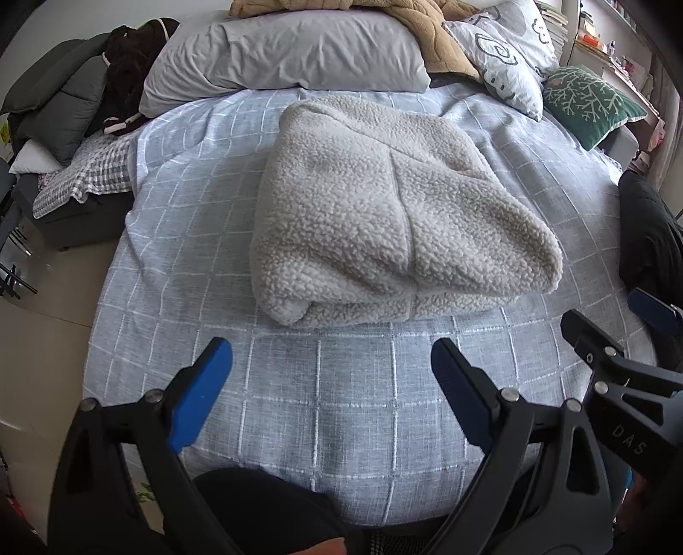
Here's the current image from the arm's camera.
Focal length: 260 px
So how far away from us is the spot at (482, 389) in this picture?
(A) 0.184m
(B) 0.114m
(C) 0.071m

C

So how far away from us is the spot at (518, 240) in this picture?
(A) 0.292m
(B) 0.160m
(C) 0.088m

B

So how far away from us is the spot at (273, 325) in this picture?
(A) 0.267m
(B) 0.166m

A

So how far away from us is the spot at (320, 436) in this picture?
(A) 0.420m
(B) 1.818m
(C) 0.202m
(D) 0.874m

C

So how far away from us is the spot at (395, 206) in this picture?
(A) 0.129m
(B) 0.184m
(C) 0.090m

B

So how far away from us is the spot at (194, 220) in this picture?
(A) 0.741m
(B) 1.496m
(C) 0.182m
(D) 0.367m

D

